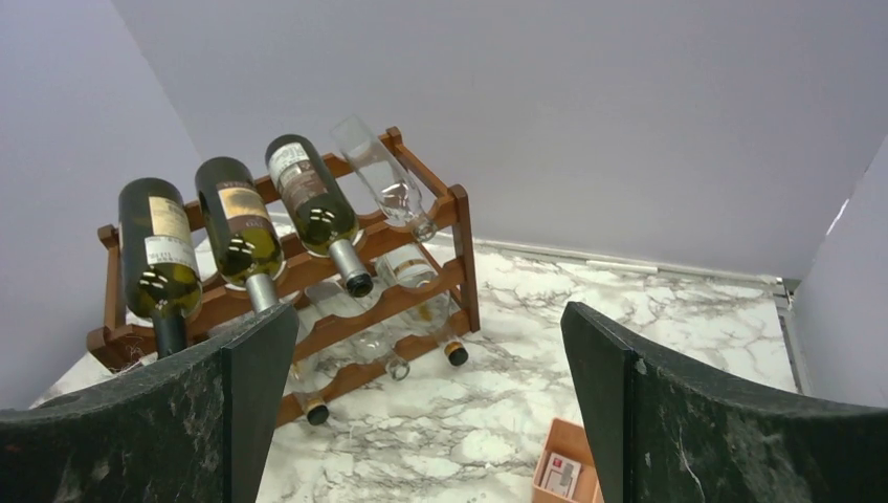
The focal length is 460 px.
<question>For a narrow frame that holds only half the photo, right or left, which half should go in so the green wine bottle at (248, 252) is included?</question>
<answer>Left.</answer>
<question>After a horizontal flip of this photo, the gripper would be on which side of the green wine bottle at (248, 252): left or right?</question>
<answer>Left.</answer>
